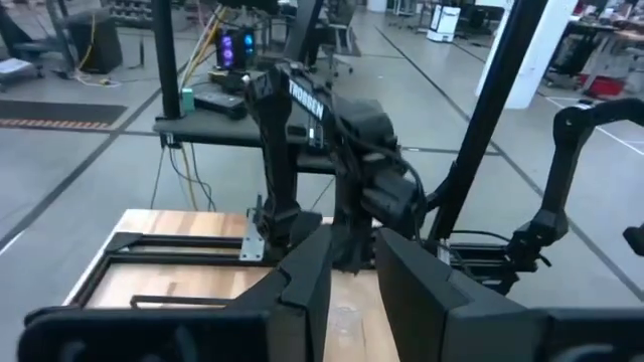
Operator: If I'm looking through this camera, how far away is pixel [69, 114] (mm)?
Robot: 3123 millimeters
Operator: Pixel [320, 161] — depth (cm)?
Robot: 101.0 centimeters
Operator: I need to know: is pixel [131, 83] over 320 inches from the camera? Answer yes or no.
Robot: no
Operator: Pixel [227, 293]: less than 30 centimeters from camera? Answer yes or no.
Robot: no
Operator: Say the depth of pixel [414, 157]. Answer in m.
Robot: 2.931 meters
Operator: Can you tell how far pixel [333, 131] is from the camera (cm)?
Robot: 40.9 centimeters
